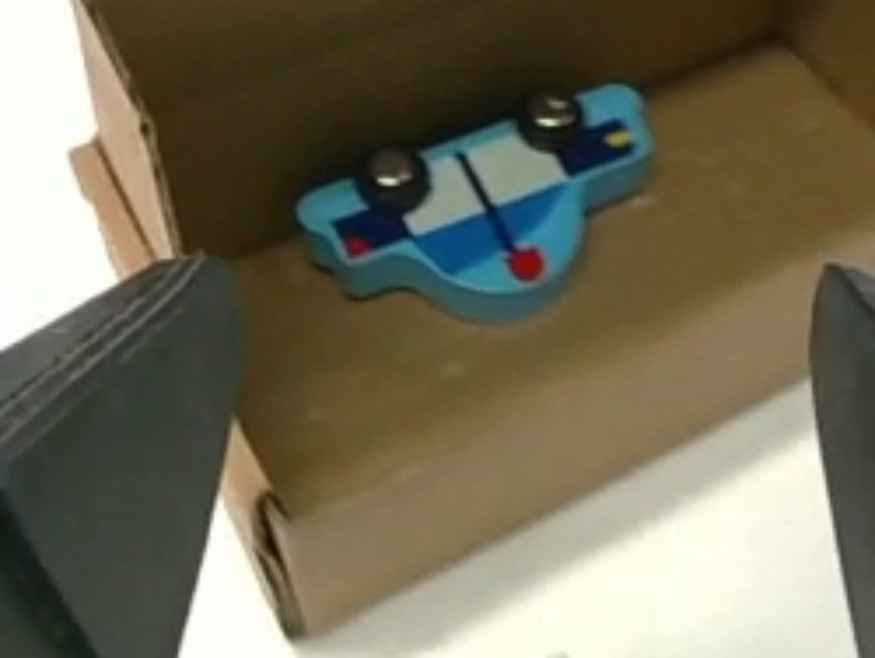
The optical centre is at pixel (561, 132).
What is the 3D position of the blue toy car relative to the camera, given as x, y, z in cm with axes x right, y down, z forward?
[-2.0, 2.0, 30.4]

